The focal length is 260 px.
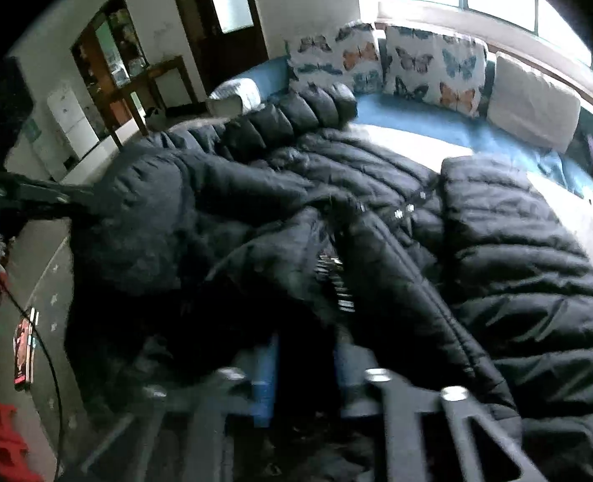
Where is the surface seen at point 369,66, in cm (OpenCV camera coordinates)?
(40.9, -101.6, 120.7)

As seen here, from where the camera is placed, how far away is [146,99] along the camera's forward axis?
7.270 ft

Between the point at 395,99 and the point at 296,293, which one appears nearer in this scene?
the point at 296,293

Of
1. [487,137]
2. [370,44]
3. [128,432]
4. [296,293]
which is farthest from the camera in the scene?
[370,44]

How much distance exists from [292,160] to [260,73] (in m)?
1.350

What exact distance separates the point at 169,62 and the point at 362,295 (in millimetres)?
2856

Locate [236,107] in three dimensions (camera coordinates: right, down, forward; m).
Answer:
(-0.309, -0.689, 1.179)

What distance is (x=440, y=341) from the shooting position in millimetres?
91

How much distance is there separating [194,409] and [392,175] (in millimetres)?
241

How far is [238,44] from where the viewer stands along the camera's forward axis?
1.763m

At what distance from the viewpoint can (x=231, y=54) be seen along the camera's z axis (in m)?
1.881

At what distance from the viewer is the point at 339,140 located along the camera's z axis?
0.293 metres

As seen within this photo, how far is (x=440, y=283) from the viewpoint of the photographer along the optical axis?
0.515 feet

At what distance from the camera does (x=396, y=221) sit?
19.9 cm

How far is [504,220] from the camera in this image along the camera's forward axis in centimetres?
14.0

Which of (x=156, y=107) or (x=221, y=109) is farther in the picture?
(x=156, y=107)

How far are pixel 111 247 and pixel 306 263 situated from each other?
100 mm
